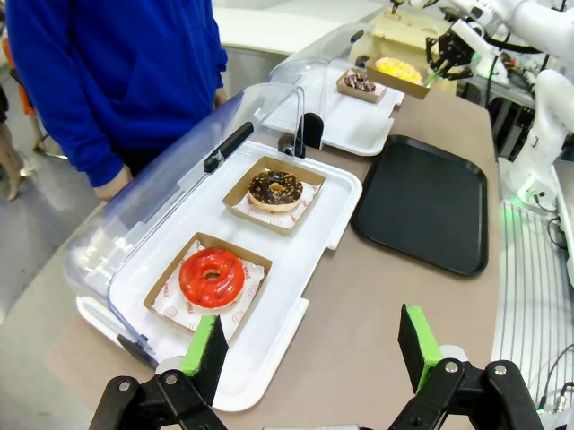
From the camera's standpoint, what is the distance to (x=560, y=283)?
2.029ft

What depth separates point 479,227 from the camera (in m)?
0.567

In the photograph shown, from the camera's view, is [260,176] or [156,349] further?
[260,176]

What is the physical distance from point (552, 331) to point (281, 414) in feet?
2.100

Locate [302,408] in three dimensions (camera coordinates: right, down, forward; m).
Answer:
(0.020, 0.235, 0.356)

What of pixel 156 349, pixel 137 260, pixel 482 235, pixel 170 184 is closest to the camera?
pixel 170 184

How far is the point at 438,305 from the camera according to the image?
1.491ft

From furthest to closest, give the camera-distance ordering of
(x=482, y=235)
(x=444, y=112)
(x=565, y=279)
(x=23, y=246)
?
(x=23, y=246) > (x=444, y=112) > (x=565, y=279) > (x=482, y=235)

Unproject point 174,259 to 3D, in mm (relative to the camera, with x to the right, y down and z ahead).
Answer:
(-169, 59, 467)

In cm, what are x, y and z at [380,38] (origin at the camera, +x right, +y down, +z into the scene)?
(38.4, -74.1, 115.2)

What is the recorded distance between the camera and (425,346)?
0.106 meters

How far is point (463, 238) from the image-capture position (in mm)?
545

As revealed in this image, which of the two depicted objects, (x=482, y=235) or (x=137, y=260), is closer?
(x=137, y=260)

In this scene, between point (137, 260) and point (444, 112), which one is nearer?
point (137, 260)

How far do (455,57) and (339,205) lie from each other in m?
0.379

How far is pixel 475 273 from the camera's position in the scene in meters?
0.483

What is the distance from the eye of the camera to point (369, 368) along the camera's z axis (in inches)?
15.44

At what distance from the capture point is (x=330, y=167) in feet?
2.029

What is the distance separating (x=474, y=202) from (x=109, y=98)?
2.563ft

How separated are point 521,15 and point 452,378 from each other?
0.681 m

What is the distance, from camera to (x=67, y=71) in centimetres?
44.4

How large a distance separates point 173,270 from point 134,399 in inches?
15.75

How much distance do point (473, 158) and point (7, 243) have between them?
2.373m
